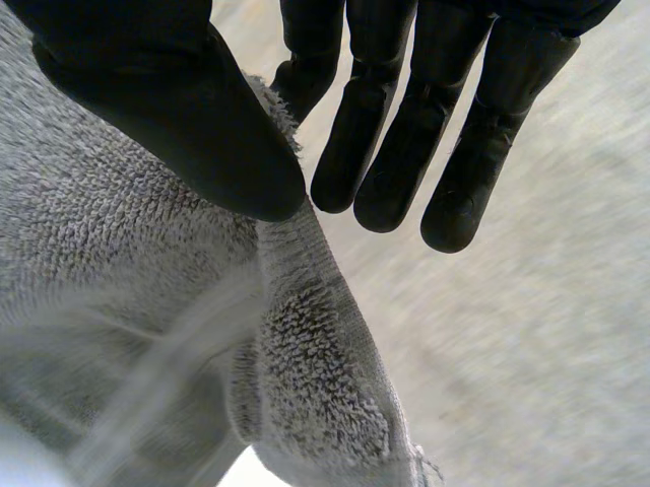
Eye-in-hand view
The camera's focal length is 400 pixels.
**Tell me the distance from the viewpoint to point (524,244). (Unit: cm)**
61.4

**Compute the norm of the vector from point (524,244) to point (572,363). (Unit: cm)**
18.8

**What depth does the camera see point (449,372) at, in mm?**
660

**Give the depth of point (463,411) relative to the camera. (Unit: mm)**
650

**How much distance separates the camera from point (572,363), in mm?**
586

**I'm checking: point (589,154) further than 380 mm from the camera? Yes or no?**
Yes.

